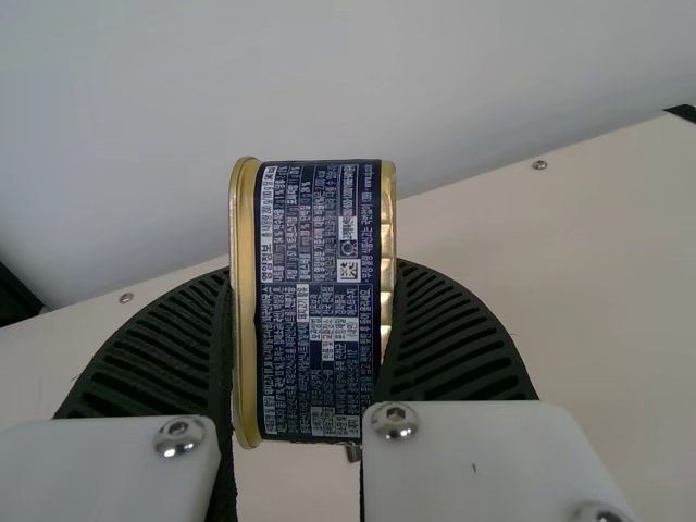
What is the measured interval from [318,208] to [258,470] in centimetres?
21.2

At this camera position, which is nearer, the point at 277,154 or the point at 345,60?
the point at 345,60

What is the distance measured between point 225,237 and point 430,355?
415 millimetres

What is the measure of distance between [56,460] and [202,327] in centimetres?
4.3

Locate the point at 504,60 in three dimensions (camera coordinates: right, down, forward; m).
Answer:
(0.150, -0.186, 0.405)

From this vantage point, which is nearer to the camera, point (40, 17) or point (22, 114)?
point (40, 17)

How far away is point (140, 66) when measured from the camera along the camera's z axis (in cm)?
35.7

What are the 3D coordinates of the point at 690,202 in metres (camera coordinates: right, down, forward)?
(0.269, -0.040, 0.330)

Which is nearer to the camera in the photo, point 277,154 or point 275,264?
point 275,264

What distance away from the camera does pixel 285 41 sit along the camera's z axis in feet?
1.194

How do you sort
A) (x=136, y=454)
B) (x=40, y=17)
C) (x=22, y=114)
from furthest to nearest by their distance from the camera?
(x=22, y=114), (x=40, y=17), (x=136, y=454)

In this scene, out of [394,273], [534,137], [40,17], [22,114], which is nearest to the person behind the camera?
[394,273]

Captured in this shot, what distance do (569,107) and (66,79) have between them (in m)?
0.480

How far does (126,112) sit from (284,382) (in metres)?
0.357

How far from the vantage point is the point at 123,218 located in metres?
0.440

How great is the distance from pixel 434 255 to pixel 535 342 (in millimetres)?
108

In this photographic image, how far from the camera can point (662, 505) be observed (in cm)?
20.6

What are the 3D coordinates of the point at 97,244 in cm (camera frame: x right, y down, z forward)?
(-27.0, -1.1, 45.3)

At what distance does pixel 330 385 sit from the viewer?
0.376 ft

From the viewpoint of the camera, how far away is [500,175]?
0.409m

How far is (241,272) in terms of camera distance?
0.116 m

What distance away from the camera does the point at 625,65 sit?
1.401 ft

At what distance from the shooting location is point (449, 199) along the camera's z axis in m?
0.402
